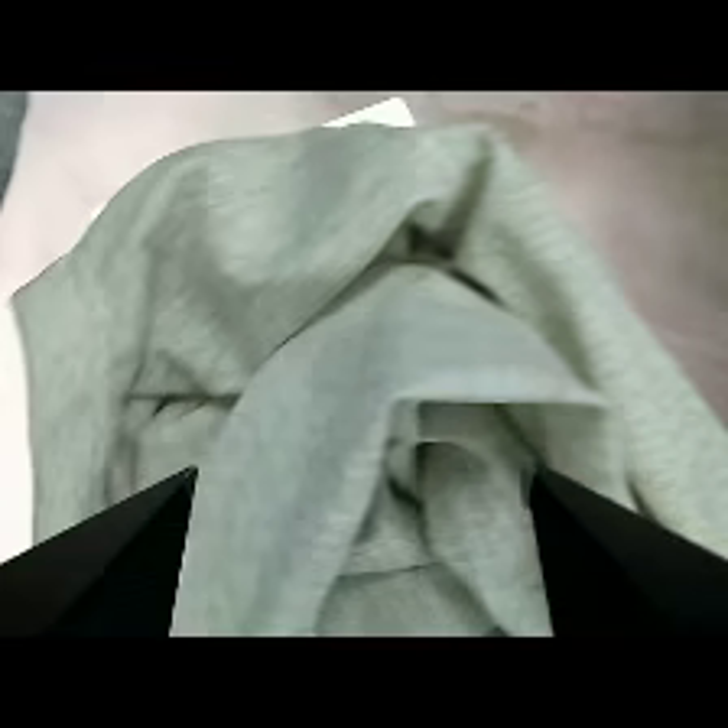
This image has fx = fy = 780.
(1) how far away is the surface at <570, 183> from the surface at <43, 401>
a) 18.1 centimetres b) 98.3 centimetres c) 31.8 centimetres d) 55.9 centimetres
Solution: c
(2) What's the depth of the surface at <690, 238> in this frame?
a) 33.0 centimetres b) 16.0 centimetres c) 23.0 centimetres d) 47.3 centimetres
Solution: d
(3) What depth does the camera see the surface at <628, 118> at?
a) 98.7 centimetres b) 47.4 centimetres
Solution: b
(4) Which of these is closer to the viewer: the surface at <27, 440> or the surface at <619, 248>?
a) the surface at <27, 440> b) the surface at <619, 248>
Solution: a
